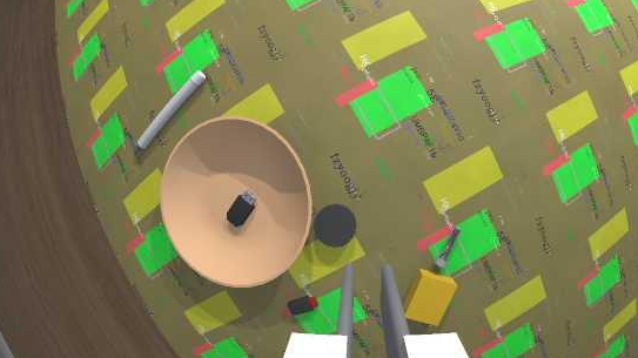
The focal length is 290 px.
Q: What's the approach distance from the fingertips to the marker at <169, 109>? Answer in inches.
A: 5.8 inches
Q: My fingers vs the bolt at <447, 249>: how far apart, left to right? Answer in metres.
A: right by 0.083 metres
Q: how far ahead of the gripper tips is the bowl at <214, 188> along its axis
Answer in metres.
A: 0.150 metres
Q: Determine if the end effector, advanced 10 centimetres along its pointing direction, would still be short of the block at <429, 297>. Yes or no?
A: yes
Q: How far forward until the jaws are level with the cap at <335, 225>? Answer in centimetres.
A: 13.6 centimetres
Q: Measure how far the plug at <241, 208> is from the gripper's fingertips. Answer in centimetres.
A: 18.5 centimetres
